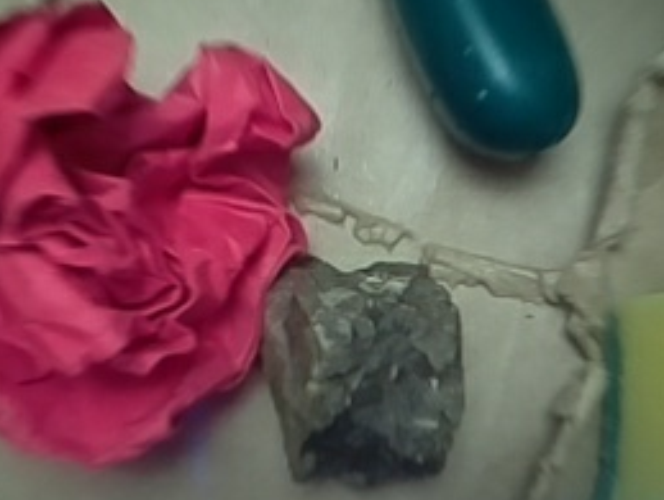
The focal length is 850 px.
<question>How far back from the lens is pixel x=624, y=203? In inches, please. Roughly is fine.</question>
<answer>Roughly 6 in.</answer>
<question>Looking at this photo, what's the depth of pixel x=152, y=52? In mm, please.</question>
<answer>Approximately 150 mm.</answer>
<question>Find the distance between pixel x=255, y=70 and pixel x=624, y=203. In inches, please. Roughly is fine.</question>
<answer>roughly 3 in</answer>
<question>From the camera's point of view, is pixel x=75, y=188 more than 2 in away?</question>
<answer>Yes</answer>
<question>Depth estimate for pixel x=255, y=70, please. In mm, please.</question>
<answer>Roughly 118 mm.</answer>
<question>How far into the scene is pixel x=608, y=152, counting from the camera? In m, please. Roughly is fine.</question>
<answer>Approximately 0.15 m.</answer>
